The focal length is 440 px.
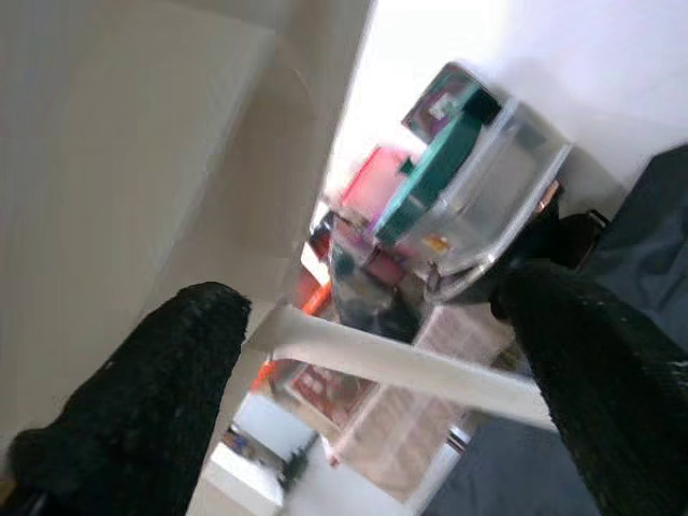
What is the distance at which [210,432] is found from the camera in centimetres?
8.0

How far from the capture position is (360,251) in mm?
1158

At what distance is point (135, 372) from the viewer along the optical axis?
0.062m

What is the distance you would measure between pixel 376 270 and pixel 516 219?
447mm

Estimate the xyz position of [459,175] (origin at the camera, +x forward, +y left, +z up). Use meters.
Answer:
(0.794, -0.203, 0.148)

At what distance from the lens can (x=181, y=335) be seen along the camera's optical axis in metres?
0.071

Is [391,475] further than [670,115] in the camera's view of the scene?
Yes

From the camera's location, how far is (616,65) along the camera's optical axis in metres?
0.644

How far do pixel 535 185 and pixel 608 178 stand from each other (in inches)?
6.23

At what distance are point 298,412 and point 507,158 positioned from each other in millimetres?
764

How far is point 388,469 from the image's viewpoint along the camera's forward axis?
1.039 m

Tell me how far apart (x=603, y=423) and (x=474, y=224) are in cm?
74.5

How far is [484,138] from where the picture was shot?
821mm

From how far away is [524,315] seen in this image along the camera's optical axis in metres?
0.094

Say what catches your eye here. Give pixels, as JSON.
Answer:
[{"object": "white leg", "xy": [407, 366]}]

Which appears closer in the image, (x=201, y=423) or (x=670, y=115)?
(x=201, y=423)

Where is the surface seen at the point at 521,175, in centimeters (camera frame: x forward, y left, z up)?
(81.0, -32.4, 15.1)

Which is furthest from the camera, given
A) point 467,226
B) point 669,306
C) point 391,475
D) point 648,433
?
point 391,475
